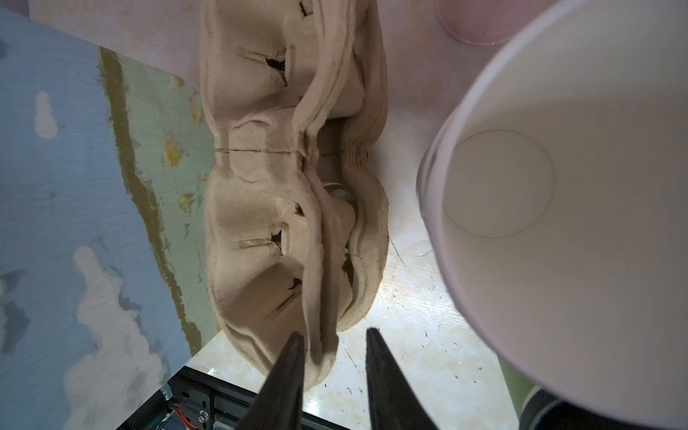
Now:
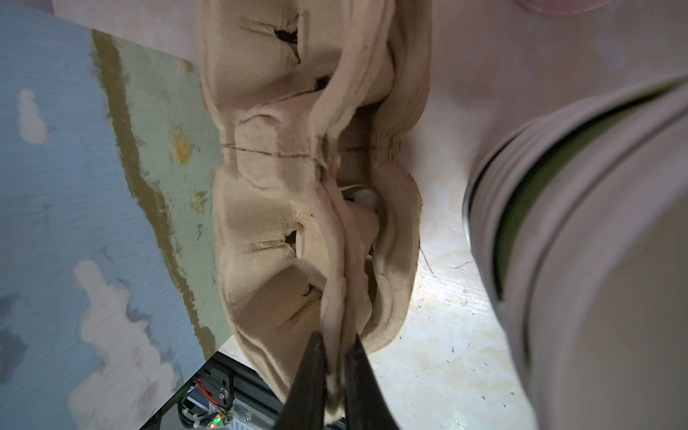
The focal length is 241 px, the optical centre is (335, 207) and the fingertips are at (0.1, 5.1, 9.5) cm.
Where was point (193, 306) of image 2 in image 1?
[180, 301]
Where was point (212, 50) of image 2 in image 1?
[212, 71]
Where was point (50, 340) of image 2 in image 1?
[51, 318]
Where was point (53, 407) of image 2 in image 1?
[50, 383]
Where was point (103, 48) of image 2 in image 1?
[108, 62]
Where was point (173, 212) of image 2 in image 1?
[163, 210]
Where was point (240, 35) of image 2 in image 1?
[237, 61]
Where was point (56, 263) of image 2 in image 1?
[58, 246]
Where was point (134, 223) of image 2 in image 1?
[128, 217]
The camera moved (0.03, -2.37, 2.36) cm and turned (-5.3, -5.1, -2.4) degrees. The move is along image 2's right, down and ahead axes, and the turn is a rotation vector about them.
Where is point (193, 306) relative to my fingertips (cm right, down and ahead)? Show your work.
Same point in image 1: (180, 301)
Lens distortion: small
Corrected for the turn = (180, 301) rotated by (5.3, 5.1, 2.4) degrees = (210, 267)
Parallax in y = 267 - 306 = -39 px
Pixels from centre = 267 - 207 = 60 px
Depth = (focal length * move down - pixels from centre * move ahead) / parallax = (241 * (-2.37) - 60 * 2.36) / (-39) = (-571.17 - 141.6) / (-39) = -712.77 / (-39) = 18.3 cm
Right of the camera ≈ -10.8 cm
Down from the camera ≈ 7.1 cm
From the fingertips = (right, down, depth) - fingertips = (-10.8, 7.1, 18.3) - (0.1, 5.1, 9.5) = (-10.9, 2.0, 8.8) cm
Would closing now pinch that exact spot? no
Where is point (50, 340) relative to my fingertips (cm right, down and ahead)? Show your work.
Same point in image 1: (51, 318)
Lens distortion: small
Corrected for the turn = (51, 318) rotated by (5.3, 5.1, 2.4) degrees = (102, 273)
Parallax in y = 273 - 340 = -67 px
Pixels from centre = 273 - 207 = 66 px
Depth = (focal length * move down - pixels from centre * move ahead) / parallax = (241 * (-2.37) - 66 * 2.36) / (-67) = (-571.17 - 155.76) / (-67) = -726.93 / (-67) = 10.8 cm
Right of the camera ≈ -12.8 cm
Down from the camera ≈ 5.6 cm
From the fingertips = (right, down, depth) - fingertips = (-12.8, 5.6, 10.8) - (0.1, 5.1, 9.5) = (-12.9, 0.5, 1.3) cm
Would closing now pinch that exact spot? no
